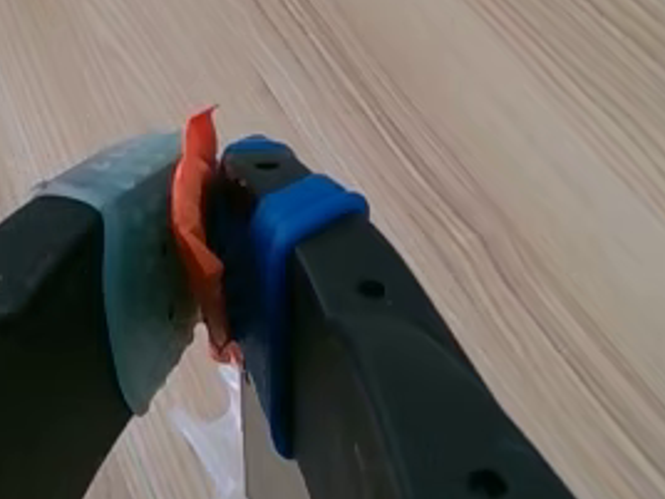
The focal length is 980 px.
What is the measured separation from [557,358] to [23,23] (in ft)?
1.193

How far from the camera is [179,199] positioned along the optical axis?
0.383 feet

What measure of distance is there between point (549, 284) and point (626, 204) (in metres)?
0.051

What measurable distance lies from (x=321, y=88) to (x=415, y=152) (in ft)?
0.216

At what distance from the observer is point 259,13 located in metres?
0.529

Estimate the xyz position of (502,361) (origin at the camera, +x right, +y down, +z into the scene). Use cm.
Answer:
(6.9, 4.5, 40.6)

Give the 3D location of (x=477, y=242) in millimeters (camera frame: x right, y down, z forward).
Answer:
(64, -4, 435)

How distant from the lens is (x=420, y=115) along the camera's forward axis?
475 millimetres

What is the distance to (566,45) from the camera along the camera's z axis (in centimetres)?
47.8

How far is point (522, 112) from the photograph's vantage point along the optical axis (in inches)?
18.25

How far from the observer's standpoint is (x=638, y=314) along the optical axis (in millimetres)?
404

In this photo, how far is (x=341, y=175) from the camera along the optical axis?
46.7 cm

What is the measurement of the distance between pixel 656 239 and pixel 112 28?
1.040ft

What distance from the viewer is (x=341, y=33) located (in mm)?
511

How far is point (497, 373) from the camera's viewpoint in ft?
1.325

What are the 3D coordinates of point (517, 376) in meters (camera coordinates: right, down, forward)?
(0.074, 0.050, 0.402)

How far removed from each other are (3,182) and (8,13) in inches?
4.98
